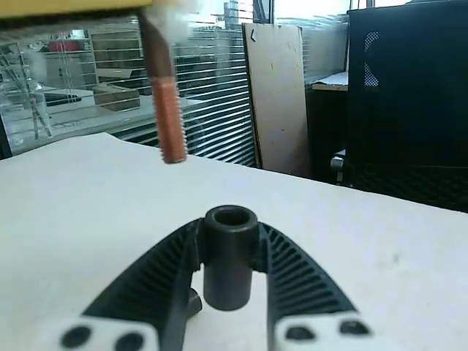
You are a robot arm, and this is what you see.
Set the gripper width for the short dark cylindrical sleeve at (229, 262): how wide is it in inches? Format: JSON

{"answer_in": 0.7}

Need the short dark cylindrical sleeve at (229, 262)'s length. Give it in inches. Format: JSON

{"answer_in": 1.6}

